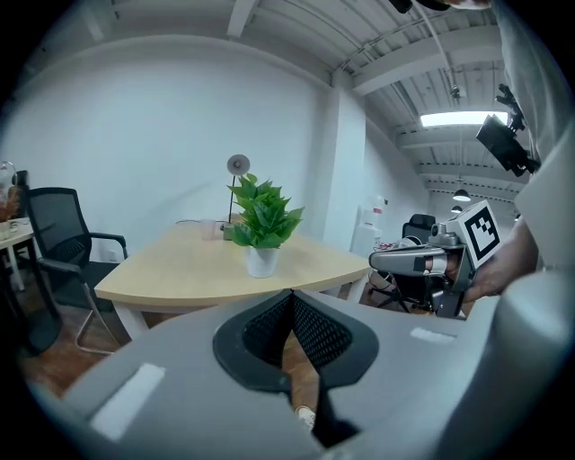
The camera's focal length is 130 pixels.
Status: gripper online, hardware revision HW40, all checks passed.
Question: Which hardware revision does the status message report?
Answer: HW40

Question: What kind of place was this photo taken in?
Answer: It was taken indoors, in an office-like room with white walls and exposed ceiling beams.

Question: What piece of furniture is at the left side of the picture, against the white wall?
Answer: It is a black office chair with armrests.

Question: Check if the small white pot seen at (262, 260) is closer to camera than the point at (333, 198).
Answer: Yes

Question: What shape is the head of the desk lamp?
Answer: Round

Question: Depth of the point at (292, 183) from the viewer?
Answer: 1.311 metres

